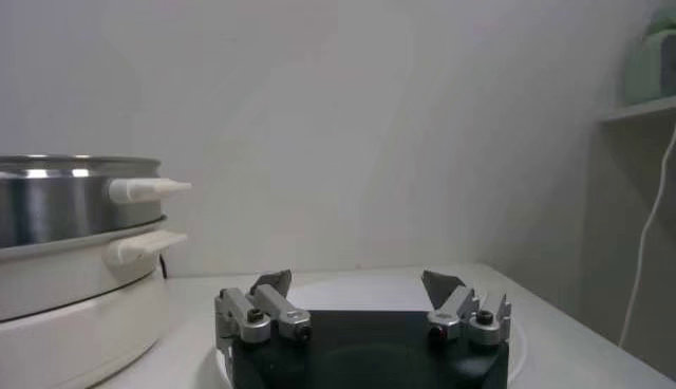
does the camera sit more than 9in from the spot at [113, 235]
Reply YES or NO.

YES.

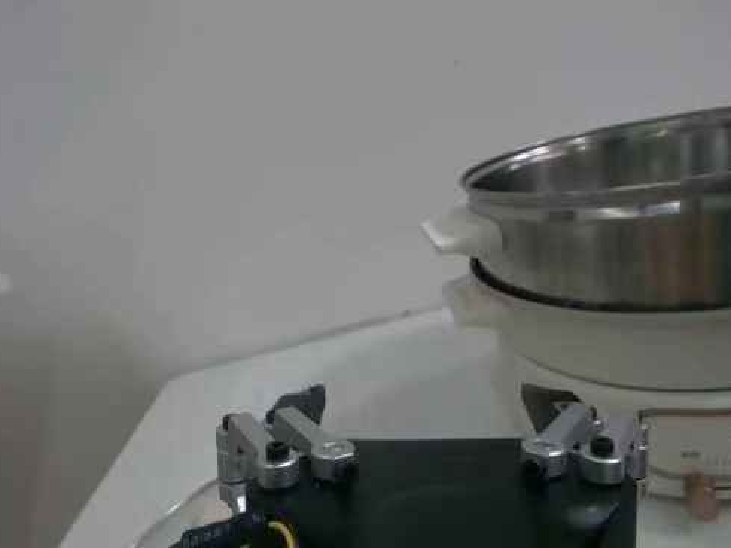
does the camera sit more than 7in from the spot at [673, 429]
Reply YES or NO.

YES.

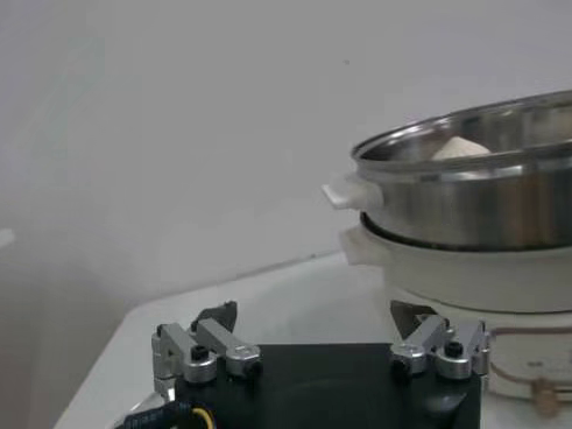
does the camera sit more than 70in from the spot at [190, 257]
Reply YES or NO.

NO.

